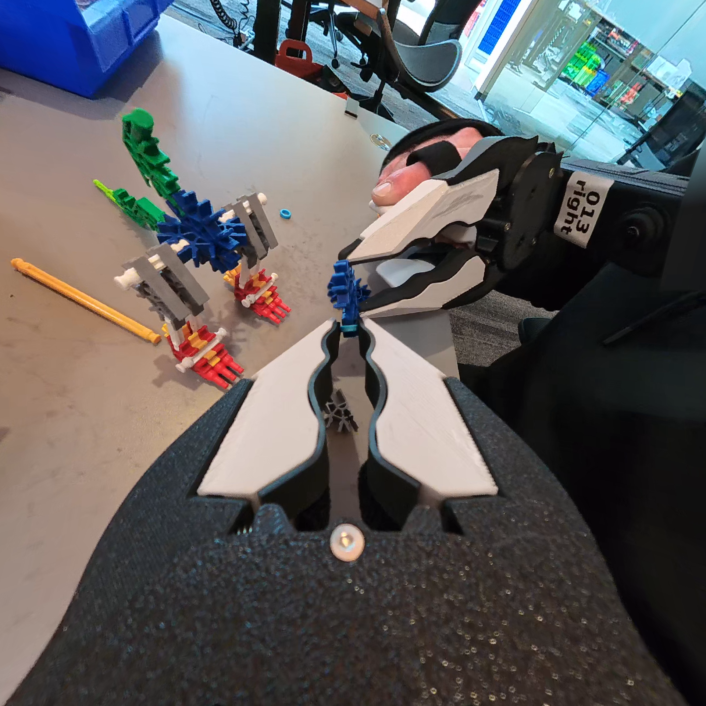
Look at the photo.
The spot at pixel (345, 551) vs the spot at pixel (216, 279): is the first one nearer the camera? Answer: Yes.
From this vantage point, how far off is the spot at pixel (302, 157)? Report lengths in cm. Answer: 32.0
I wonder if the spot at pixel (306, 530) is further away from the camera than the spot at pixel (584, 149). Answer: No.
Now find how far the spot at pixel (345, 551) is from the spot at pixel (285, 59). Report lengths in cm. Answer: 206.2
what depth is the spot at pixel (522, 103) at
Report lengths in cm. Answer: 348.0
Estimate how far from the lens the spot at pixel (285, 59) is. Report lengths in cm. Answer: 145.3
How far do you reckon the spot at pixel (216, 279) is from the spot at pixel (306, 530)? Report lengths in cm. Answer: 17.2
